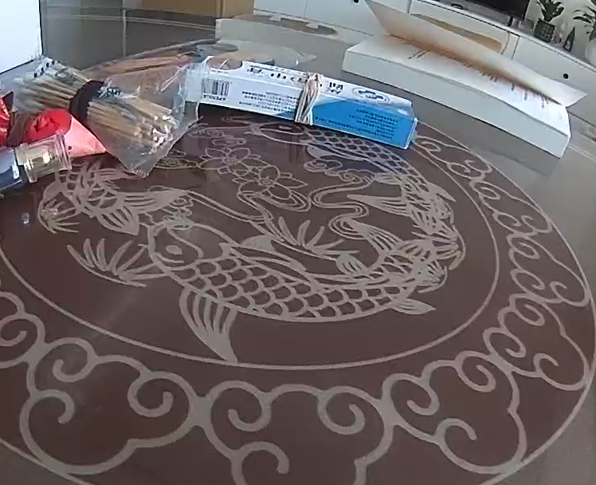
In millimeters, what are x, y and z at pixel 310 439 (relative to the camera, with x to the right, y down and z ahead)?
(4, 55, 129)

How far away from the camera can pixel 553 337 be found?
184 millimetres

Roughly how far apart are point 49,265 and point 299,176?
0.418 ft

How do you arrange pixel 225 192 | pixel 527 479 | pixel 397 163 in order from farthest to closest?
pixel 397 163 → pixel 225 192 → pixel 527 479

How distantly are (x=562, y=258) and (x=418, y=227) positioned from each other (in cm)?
8.6

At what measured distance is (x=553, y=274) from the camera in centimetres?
22.1

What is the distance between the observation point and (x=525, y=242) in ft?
0.786

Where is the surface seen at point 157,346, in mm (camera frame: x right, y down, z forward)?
(-44, 32, 148)

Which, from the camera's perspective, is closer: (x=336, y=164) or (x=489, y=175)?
(x=336, y=164)

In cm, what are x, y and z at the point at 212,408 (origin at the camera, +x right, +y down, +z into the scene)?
(-2.5, 4.7, 13.2)

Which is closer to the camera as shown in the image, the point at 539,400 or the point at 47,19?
the point at 539,400

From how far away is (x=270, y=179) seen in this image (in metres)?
0.240

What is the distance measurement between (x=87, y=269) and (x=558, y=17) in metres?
3.012

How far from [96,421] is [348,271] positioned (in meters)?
0.110

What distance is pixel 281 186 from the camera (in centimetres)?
23.6

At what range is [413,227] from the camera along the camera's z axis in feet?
0.741

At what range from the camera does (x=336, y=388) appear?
14.5cm

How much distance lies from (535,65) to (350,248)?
275.7cm

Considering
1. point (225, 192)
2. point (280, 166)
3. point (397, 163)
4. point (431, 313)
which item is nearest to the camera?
point (431, 313)

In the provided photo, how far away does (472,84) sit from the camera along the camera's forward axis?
0.388m

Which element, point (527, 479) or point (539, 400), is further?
point (539, 400)

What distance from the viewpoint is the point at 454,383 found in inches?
6.08

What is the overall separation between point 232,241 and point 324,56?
324 mm
